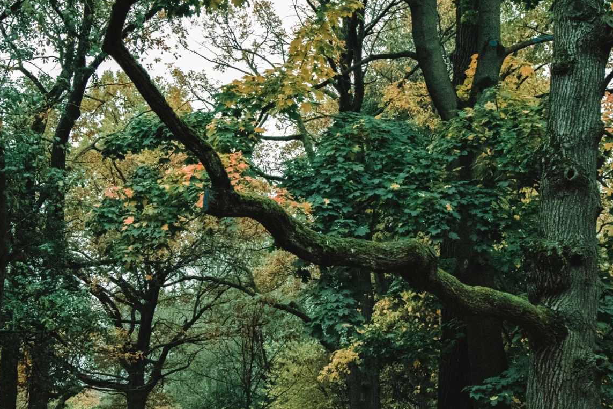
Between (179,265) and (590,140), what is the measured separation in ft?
50.8

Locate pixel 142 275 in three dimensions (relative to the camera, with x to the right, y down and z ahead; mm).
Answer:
(-4990, 2160, 21704)

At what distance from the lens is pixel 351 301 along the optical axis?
10.9 meters

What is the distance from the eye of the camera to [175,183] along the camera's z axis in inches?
363

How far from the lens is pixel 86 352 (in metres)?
14.8

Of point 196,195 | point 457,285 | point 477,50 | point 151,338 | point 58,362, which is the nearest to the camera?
point 457,285

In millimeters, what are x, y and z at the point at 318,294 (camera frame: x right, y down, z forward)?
(180, 1408, 11322)

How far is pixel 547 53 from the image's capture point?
15.7m

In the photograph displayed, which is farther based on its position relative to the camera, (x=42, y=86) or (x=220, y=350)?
(x=220, y=350)

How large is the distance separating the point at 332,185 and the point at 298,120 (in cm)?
347

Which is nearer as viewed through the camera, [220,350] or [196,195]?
[196,195]

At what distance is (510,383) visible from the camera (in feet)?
28.9

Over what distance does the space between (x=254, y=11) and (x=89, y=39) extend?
7641 mm

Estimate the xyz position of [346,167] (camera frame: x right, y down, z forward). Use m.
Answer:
(0.51, -0.48, 9.50)

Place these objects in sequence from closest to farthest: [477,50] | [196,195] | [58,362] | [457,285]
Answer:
[457,285] < [196,195] < [477,50] < [58,362]

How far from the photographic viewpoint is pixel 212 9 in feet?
30.2

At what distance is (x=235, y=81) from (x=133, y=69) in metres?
4.69

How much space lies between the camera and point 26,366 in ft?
47.7

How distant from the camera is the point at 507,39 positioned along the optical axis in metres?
15.7

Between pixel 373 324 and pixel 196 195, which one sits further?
pixel 373 324

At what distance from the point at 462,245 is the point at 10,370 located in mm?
8910

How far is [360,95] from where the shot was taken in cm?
1698

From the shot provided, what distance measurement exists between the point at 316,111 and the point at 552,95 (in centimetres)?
1314
